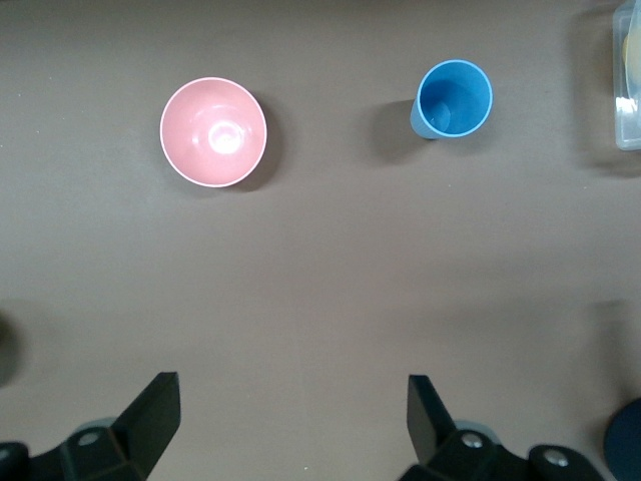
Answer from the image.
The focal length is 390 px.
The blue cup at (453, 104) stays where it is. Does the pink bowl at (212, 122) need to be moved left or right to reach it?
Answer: Right
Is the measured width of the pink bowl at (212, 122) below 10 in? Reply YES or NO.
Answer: YES
